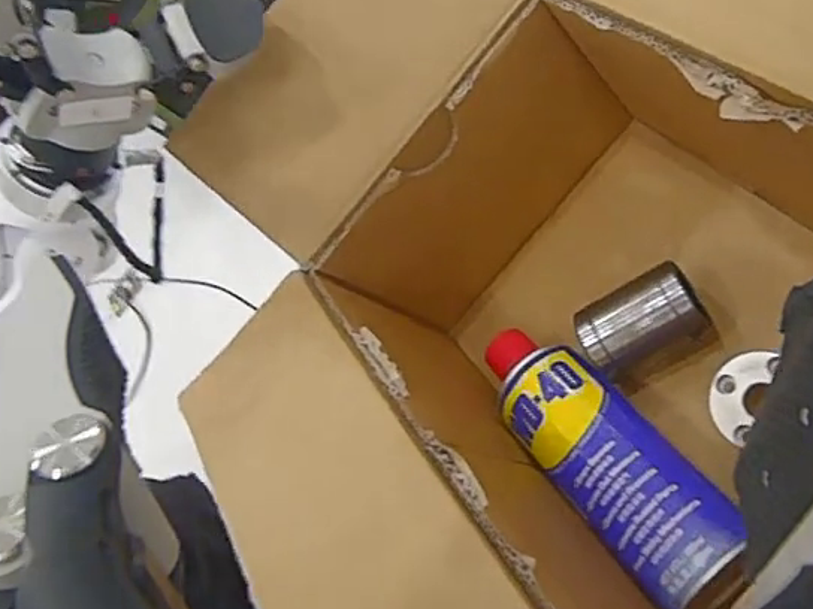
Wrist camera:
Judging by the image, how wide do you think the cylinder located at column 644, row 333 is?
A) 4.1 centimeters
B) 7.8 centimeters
B
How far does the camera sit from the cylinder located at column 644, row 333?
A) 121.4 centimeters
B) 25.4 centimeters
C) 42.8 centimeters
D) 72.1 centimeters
C
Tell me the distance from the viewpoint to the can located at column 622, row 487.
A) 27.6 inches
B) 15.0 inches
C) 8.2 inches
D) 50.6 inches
B
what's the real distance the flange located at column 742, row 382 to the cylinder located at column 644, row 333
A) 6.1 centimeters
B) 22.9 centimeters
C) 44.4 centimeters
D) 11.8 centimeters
A
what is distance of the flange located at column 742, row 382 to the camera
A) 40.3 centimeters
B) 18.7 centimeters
A
